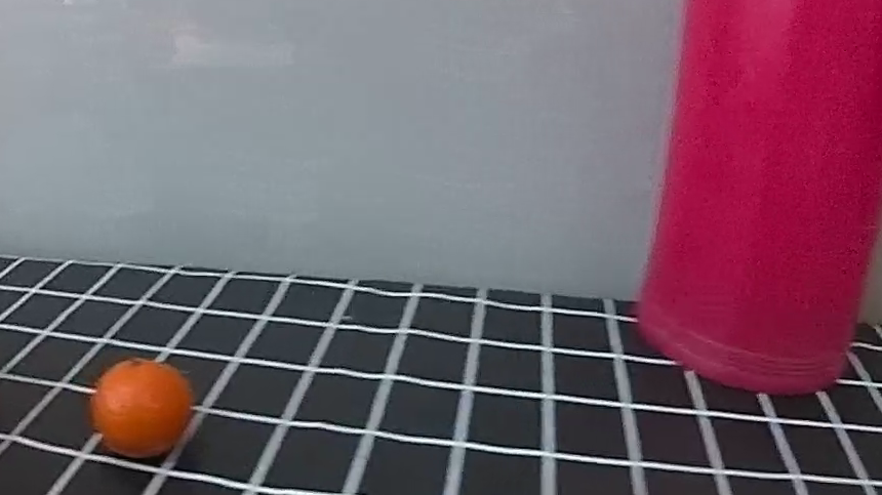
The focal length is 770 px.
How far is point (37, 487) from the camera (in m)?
0.29
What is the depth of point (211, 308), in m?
0.44
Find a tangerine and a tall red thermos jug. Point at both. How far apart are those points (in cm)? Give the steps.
Tangerine: at (141, 401), depth ≈ 30.0 cm
Tall red thermos jug: at (796, 110), depth ≈ 31.5 cm
Difference across the image ≈ 32.7 cm
Depth difference = 31.5 - 30.0 = 1.5 cm
Total distance = √(difference across the image² + depth difference²) = √(32.7² + 1.5²) = 32.7 cm
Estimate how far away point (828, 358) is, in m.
0.36
